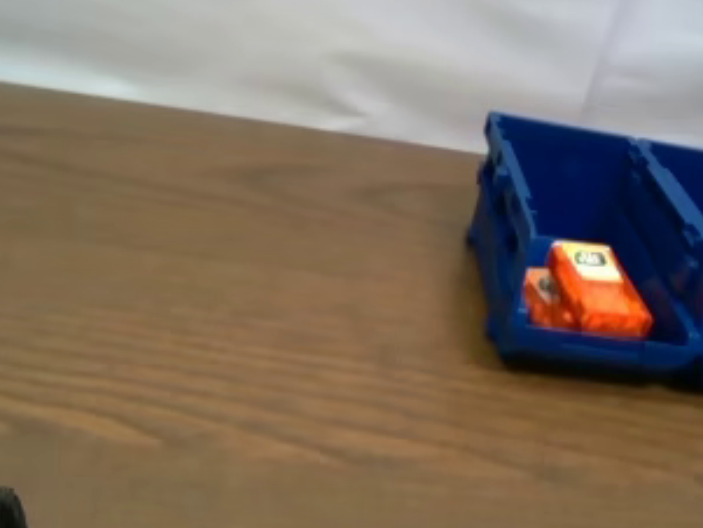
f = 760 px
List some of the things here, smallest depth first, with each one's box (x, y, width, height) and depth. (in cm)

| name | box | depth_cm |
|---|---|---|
| orange snack package | [547, 241, 107, 98] | 38.9 |
| orange snack package | [523, 269, 52, 60] | 40.5 |

